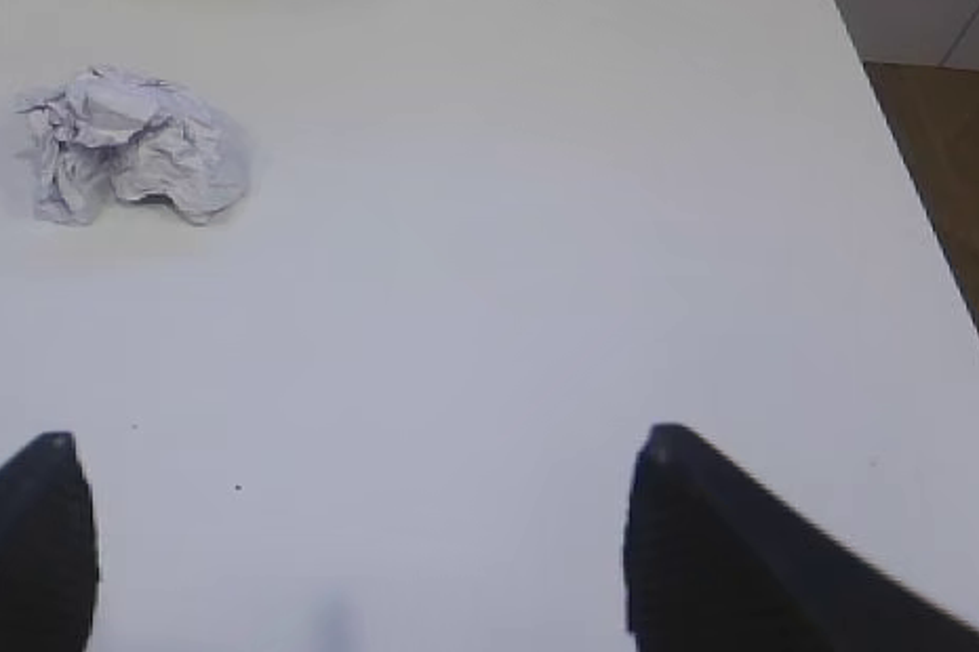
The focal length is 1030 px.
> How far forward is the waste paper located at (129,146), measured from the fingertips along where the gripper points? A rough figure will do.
Counting only the direction the gripper points, the waste paper located at (129,146) is ahead of the jaw tips by 12 in.
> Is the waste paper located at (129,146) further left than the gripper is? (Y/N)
Y.
